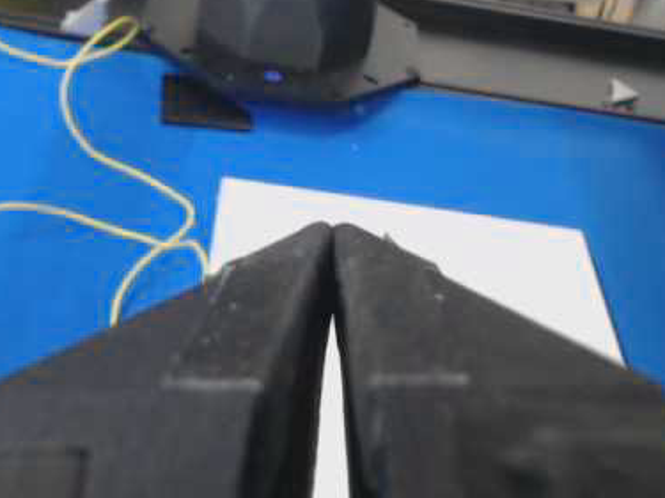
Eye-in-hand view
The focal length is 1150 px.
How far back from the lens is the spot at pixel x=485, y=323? Around 9.8 centimeters
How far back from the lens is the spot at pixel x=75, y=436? Around 7.5 centimeters
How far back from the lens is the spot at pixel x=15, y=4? Around 83.4 centimeters
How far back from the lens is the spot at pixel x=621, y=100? Around 87.4 centimeters
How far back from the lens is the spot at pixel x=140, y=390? Around 8.0 centimeters
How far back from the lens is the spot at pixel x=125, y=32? Around 82.5 centimeters
